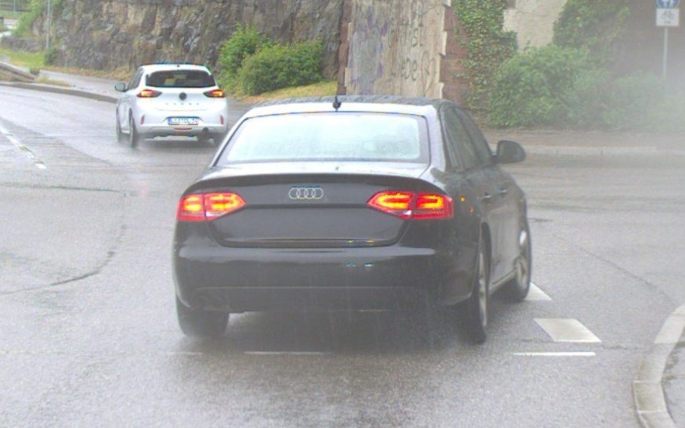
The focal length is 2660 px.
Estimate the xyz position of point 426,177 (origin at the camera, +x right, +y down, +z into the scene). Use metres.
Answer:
(0.45, -0.19, 14.19)

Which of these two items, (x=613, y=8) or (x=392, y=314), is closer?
(x=392, y=314)

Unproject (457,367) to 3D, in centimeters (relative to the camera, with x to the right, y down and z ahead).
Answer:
(61, 81, 1417)

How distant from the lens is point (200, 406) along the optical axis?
40.6 feet

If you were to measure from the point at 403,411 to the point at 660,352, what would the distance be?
5.35 ft

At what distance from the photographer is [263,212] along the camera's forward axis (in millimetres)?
14196

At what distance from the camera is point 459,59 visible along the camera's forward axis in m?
49.2

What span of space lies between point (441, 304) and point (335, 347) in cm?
65

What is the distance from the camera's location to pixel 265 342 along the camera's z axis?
49.5 ft

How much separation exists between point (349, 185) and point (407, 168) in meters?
0.32

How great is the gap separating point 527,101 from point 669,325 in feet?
99.5

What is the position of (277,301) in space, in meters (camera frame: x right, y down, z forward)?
(-0.34, 0.46, 14.05)

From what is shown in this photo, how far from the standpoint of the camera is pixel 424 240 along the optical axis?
14.0 m

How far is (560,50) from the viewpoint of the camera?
46.4 m

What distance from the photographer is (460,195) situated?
1423cm

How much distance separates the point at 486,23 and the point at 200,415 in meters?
36.1

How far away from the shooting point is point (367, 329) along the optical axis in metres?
14.1

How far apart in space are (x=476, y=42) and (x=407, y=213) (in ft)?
112

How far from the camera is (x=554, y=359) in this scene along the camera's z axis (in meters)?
14.6

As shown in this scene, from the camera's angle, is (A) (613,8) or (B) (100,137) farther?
(A) (613,8)
